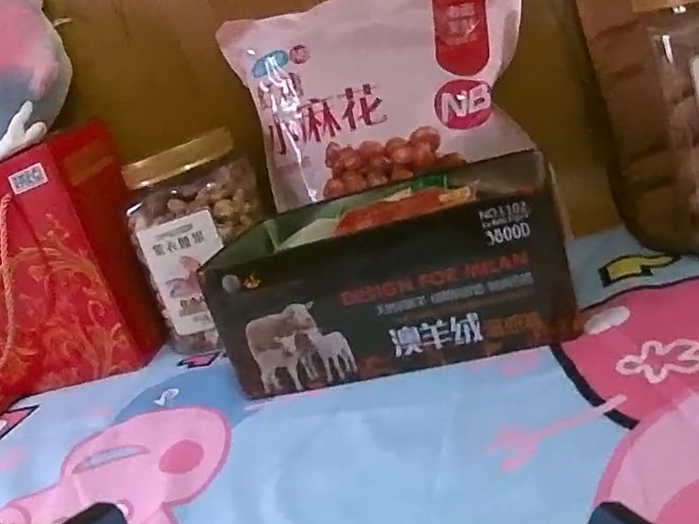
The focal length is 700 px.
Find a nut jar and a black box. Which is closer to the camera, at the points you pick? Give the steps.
Nut jar: pixel (197, 198), depth ≈ 48.3 cm
Black box: pixel (468, 276), depth ≈ 35.2 cm
Comparison: 35.2 < 48.3
Closer: black box
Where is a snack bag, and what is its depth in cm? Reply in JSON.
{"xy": [370, 88], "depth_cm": 47.3}
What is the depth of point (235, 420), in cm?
39.8
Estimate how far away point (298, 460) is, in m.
0.334
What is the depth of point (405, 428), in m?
0.329
